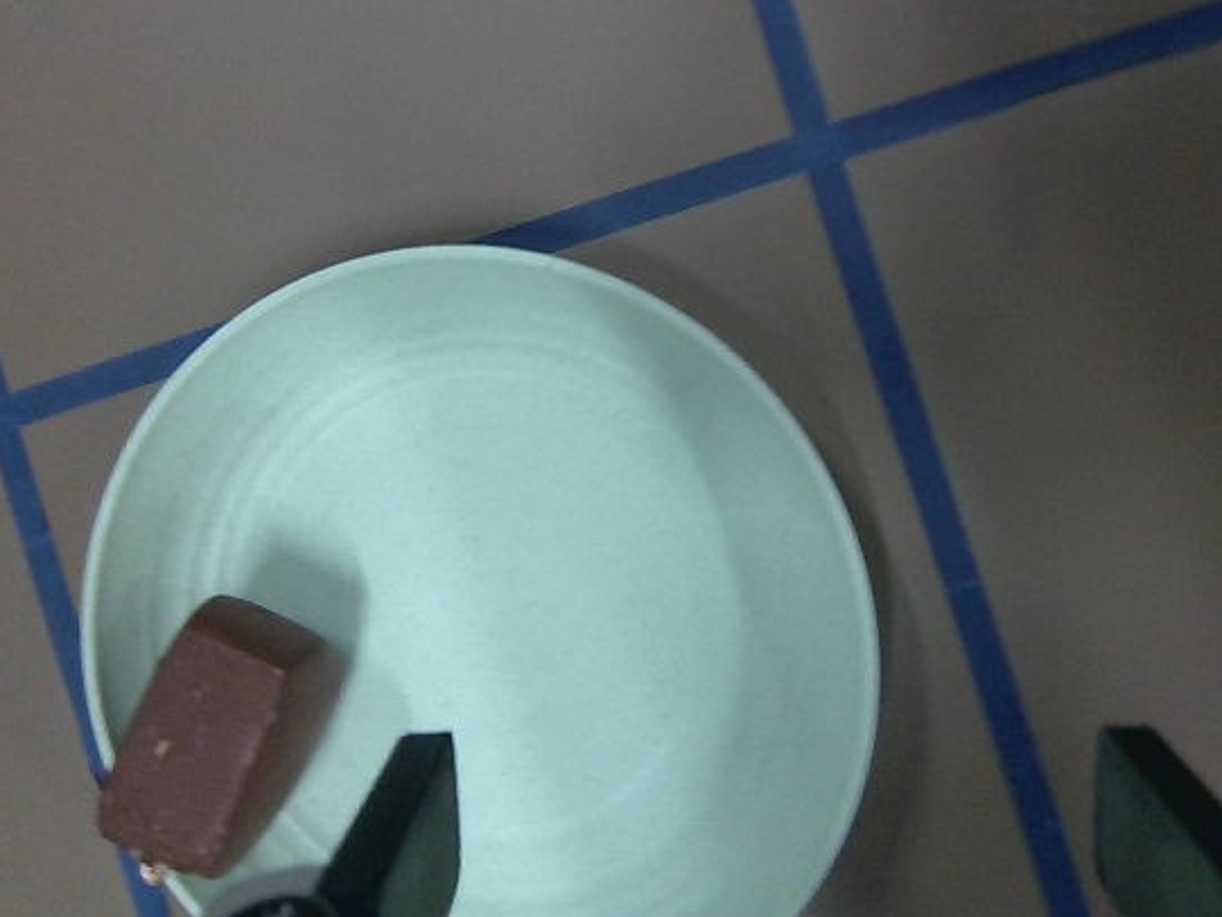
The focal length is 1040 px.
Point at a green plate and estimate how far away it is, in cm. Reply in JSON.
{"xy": [570, 543], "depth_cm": 27.2}
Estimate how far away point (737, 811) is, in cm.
26.4
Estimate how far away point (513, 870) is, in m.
0.28
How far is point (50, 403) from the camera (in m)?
0.29
